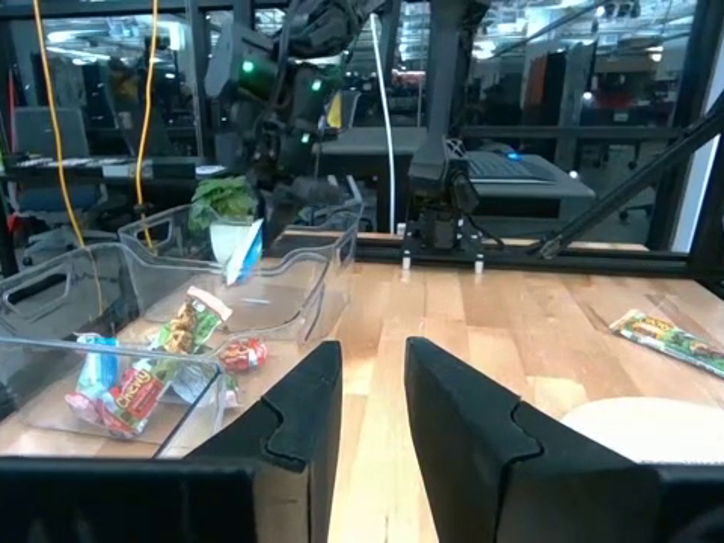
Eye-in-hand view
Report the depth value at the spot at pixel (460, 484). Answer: It's about 7.4cm away.
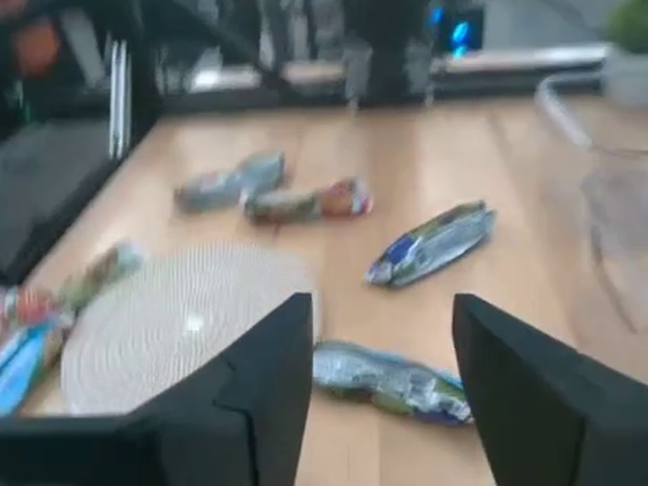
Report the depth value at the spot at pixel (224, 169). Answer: It's about 58.1cm away.
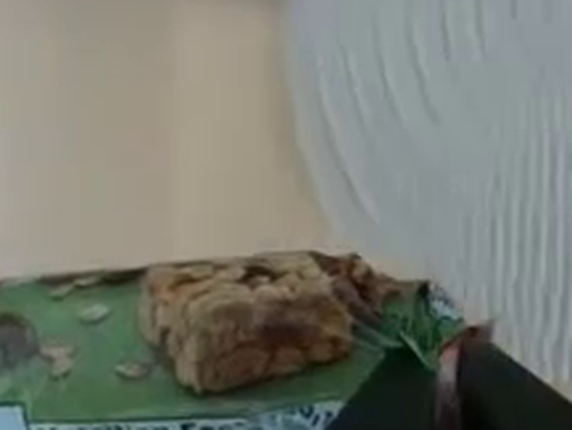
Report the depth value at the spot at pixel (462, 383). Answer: It's about 9.0cm away.
